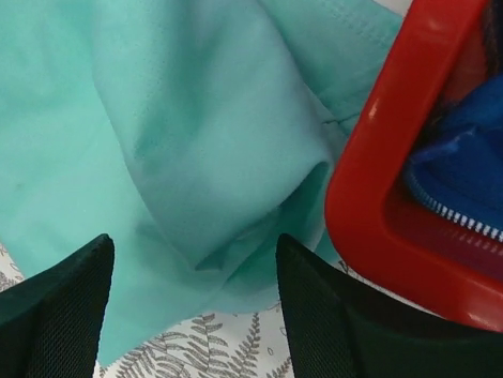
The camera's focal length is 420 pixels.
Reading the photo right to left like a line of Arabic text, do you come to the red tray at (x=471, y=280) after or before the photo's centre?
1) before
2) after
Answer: 1
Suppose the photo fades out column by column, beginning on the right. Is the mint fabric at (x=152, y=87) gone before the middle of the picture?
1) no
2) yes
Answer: 1
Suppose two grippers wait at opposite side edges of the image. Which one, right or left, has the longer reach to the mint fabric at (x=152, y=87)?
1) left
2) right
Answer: 2
